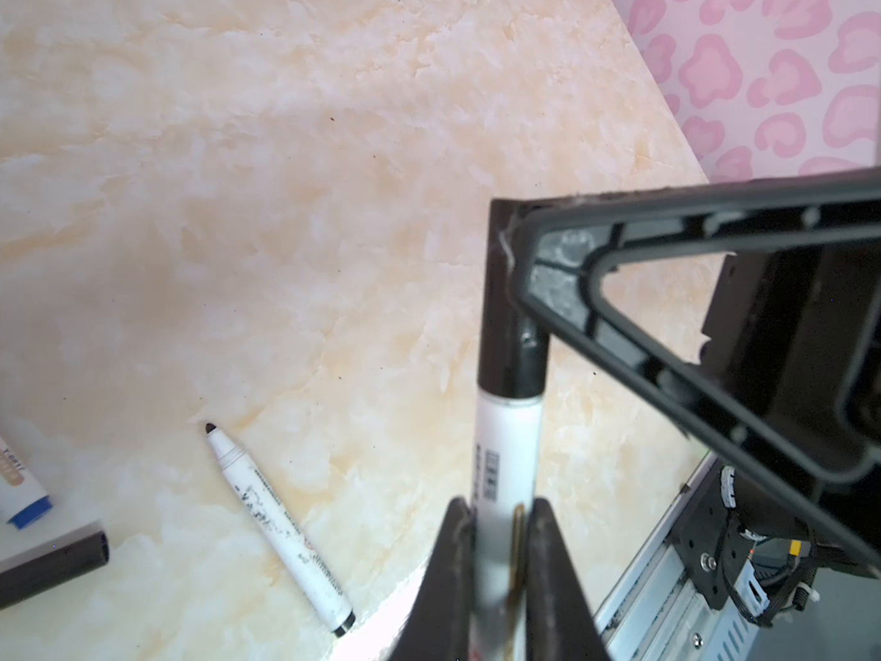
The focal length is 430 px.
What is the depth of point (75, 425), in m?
0.205
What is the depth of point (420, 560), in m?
0.262
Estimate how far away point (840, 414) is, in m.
0.075
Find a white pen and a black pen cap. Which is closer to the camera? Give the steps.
White pen: at (241, 474), depth: about 22.2 cm
Black pen cap: at (76, 558), depth: about 18.4 cm
Compare the depths: 18.4 < 22.2
Answer: black pen cap
